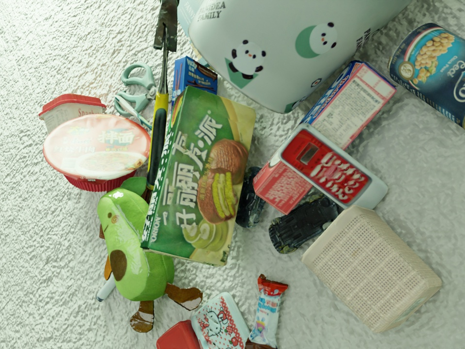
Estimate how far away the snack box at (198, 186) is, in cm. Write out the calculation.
Edge pixels: (218, 95), (180, 258)
Physical size ≈ 24.1 cm
Apparent size = √((218 - 180)² + (258 - 95)²) = 167 px
Focal length ≈ 440 px
Distance from the camera = focal length · physical size / apparent size = 440 · 24.1 / 167 = 63.5 cm
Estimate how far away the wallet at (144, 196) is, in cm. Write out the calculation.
Edge pixels: (99, 234), (151, 191)
Physical size ≈ 12.6 cm
Apparent size = √((151 - 99)² + (234 - 191)²) = 67 px
Distance from the camera = focal length · physical size / apparent size = 440 · 12.6 / 67 = 82.7 cm
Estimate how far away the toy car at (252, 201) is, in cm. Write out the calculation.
Edge pixels: (259, 167), (247, 228)
Physical size ≈ 9.0 cm
Apparent size = √((259 - 247)² + (228 - 167)²) = 62 px
Distance from the camera = focal length · physical size / apparent size = 440 · 9.0 / 62 = 63.9 cm
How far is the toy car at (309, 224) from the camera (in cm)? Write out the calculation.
Edge pixels: (271, 242), (337, 204)
Physical size ≈ 9.9 cm
Apparent size = √((337 - 271)² + (242 - 204)²) = 76 px
Distance from the camera = focal length · physical size / apparent size = 440 · 9.9 / 76 = 57.3 cm
